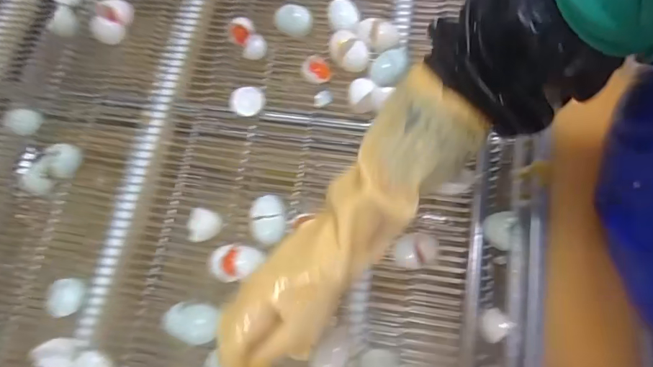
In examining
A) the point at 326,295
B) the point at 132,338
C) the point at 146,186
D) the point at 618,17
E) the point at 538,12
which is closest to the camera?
the point at 618,17

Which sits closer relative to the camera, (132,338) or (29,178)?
(132,338)

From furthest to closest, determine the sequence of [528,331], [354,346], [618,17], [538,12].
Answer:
[354,346]
[528,331]
[538,12]
[618,17]

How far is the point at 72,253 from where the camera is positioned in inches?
22.31

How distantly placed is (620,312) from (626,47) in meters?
0.271

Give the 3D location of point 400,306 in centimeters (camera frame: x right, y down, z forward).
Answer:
(8.9, 14.7, 47.3)

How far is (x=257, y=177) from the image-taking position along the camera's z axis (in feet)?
1.842

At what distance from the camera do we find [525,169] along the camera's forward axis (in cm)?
43.3

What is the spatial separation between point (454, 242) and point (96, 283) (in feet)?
1.520

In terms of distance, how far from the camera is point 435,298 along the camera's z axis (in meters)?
0.468

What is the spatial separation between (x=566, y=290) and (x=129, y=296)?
0.518m

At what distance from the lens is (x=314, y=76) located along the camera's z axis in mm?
573

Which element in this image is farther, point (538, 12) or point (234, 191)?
point (234, 191)

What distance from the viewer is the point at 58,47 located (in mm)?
675

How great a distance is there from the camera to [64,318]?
540 millimetres

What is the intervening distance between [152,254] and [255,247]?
15.1 cm

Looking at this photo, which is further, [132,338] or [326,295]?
[132,338]

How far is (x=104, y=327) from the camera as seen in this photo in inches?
21.15

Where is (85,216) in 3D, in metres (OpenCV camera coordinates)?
(-0.323, 0.045, 0.588)

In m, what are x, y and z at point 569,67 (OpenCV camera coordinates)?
(0.158, -0.076, 0.247)

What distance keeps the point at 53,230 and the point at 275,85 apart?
1.165ft

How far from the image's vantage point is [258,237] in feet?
1.682

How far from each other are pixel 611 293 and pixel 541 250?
0.240 feet
